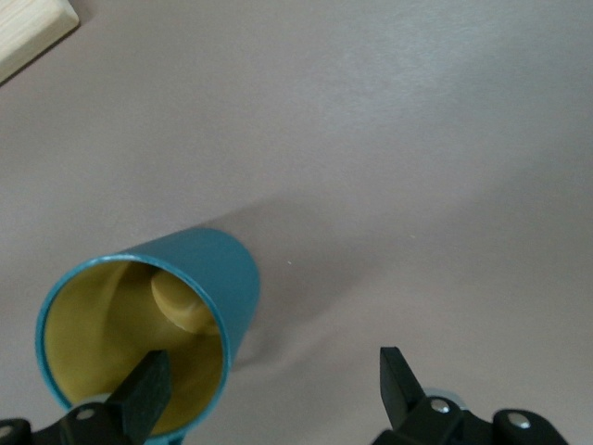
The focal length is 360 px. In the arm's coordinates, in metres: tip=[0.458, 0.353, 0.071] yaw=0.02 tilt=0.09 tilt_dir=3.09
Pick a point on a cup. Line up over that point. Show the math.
Cup: at (180, 292)
Going straight down, the gripper lands at: (291, 303)
Offset right in the image ≈ -0.068 m
Offset up in the image ≈ 0.011 m
Image right, in the arm's axes = (cos(yaw), sin(yaw)) = (cos(0.02), sin(0.02)) = (1.000, 0.020)
Image up, in the arm's axes = (-sin(yaw), cos(yaw)) = (-0.020, 1.000)
Move = offset right × image right + offset up × image up = -0.068 × (1.000, 0.020) + 0.011 × (-0.020, 1.000) = (-0.068, 0.010) m
New position = tip + move = (0.458, 0.353) + (-0.068, 0.010) = (0.390, 0.363) m
Distance to move = √((-0.068)² + 0.010²) = 0.069 m
Lined up before the move (within 0.02 m)? 0.069 ≥ 0.02, so no
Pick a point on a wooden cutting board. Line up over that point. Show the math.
Wooden cutting board: at (31, 23)
Going straight down, the gripper lands at: (291, 303)
Offset right in the image ≈ -0.153 m
Offset up in the image ≈ 0.176 m
Image right, in the arm's axes = (cos(yaw), sin(yaw)) = (cos(0.02), sin(0.02)) = (1.000, 0.020)
Image up, in the arm's axes = (-sin(yaw), cos(yaw)) = (-0.020, 1.000)
Move = offset right × image right + offset up × image up = -0.153 × (1.000, 0.020) + 0.176 × (-0.020, 1.000) = (-0.157, 0.173) m
New position = tip + move = (0.458, 0.353) + (-0.157, 0.173) = (0.301, 0.526) m
Distance to move = √((-0.157)² + 0.173²) = 0.234 m
Lined up before the move (within 0.02 m)? 0.234 ≥ 0.02, so no
